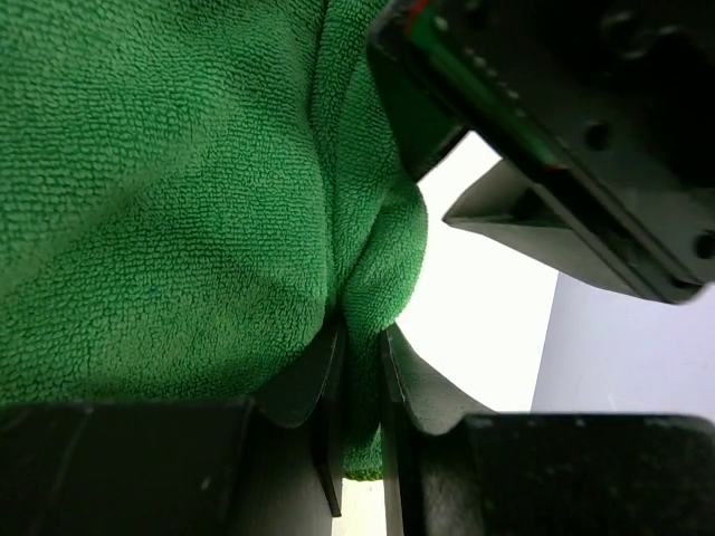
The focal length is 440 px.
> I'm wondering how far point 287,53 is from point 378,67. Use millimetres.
51 millimetres
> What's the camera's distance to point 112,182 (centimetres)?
8.2 centimetres
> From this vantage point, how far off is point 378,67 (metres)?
0.075 metres
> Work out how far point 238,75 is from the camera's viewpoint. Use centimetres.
10.5 centimetres
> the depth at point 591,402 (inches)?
21.9 inches
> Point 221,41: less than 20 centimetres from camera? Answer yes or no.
Yes
